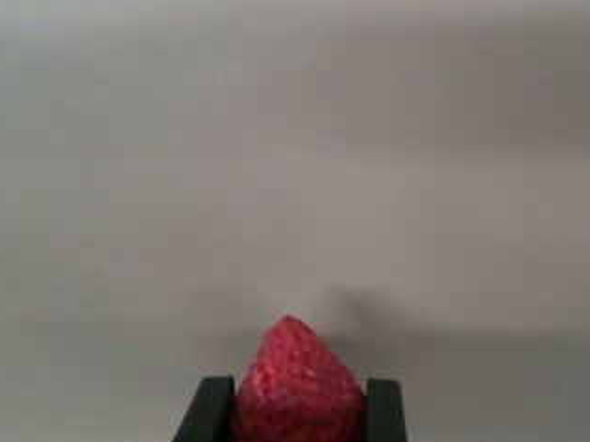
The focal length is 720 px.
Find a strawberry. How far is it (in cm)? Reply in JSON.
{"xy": [300, 418], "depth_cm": 14.0}
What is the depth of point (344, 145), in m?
0.170
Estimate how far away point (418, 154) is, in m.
0.168
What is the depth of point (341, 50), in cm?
16.3
